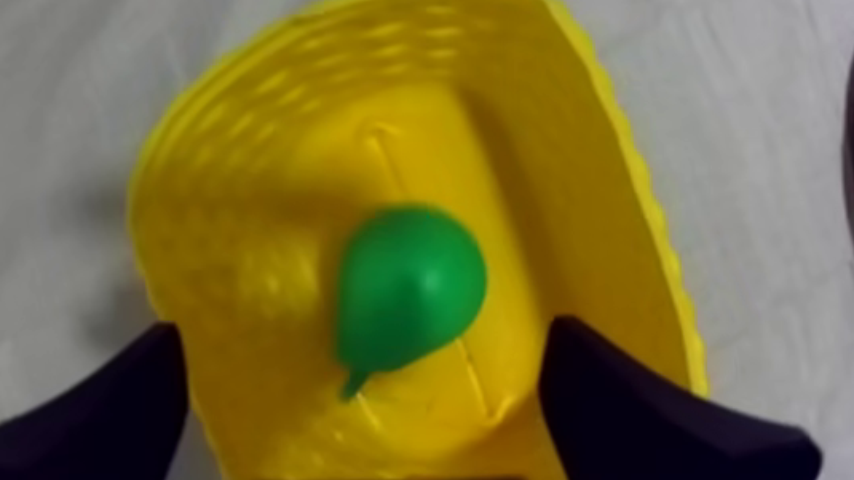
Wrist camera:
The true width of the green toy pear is 77 mm.
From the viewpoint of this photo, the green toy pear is 280 mm away.
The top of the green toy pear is 51 mm above the table.
